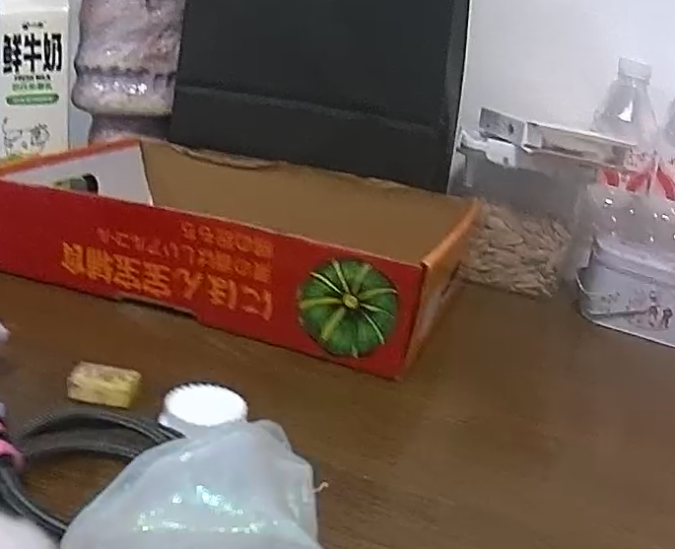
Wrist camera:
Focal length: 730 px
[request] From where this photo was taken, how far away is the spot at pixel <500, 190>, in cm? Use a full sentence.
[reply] From the viewpoint of this photo, the spot at pixel <500, 190> is 60.4 cm away.
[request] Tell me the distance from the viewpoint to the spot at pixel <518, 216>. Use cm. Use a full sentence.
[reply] The distance from the camera to the spot at pixel <518, 216> is 60.4 cm.
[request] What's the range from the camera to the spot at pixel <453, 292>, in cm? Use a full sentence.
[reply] The camera is separated from the spot at pixel <453, 292> by 55.7 cm.
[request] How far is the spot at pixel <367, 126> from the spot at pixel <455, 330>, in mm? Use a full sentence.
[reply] A straight line from the spot at pixel <367, 126> to the spot at pixel <455, 330> would be 204 mm long.
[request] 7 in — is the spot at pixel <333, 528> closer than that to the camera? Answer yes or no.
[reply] No
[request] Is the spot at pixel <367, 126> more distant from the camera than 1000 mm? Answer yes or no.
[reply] No
